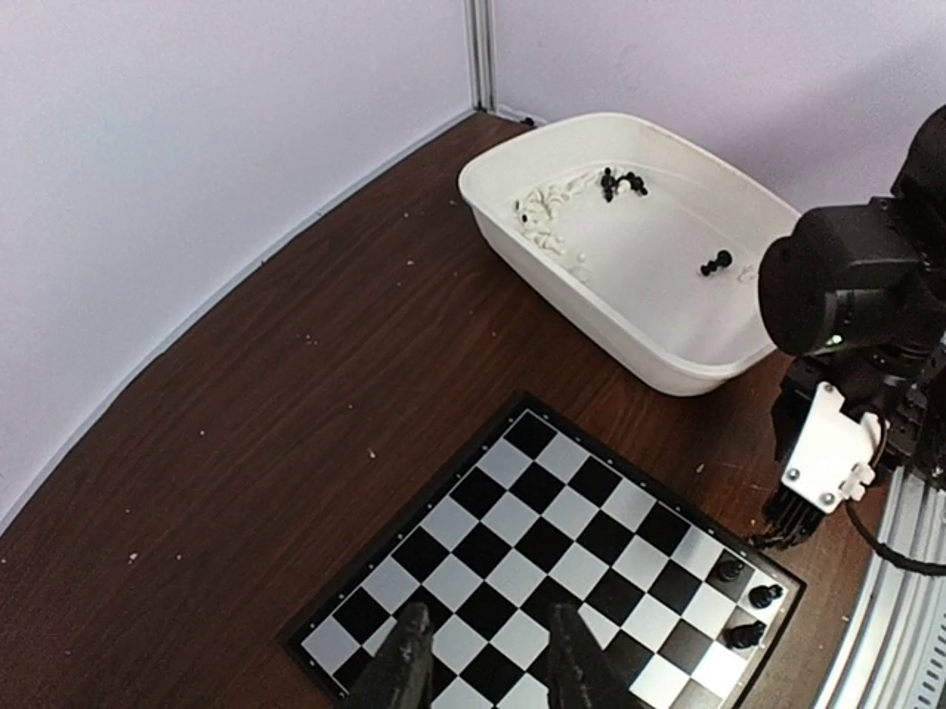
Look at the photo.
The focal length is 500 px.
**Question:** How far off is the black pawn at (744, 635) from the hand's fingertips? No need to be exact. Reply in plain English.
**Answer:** Measured at the fingertips, my distance to the black pawn at (744, 635) is 0.29m.

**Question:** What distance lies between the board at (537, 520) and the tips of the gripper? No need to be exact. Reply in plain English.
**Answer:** The straight-line distance between the gripper tips and the board at (537, 520) is 0.27m.

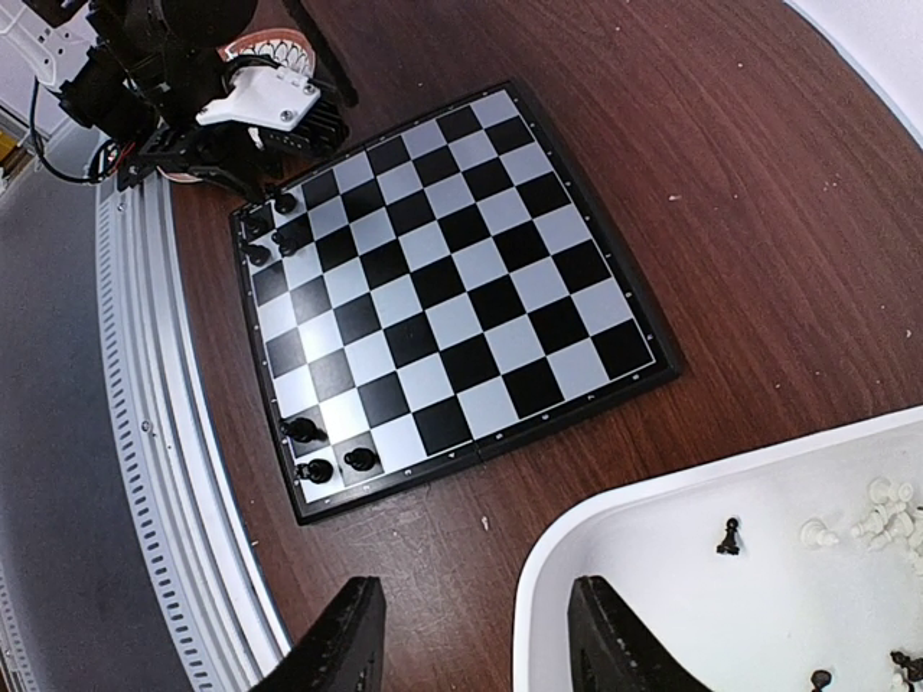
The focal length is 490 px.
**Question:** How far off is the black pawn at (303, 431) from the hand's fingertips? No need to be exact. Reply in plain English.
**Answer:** Measured at the fingertips, my distance to the black pawn at (303, 431) is 0.26m.

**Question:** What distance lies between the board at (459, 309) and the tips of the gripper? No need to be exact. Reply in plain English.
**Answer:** The straight-line distance between the gripper tips and the board at (459, 309) is 0.25m.

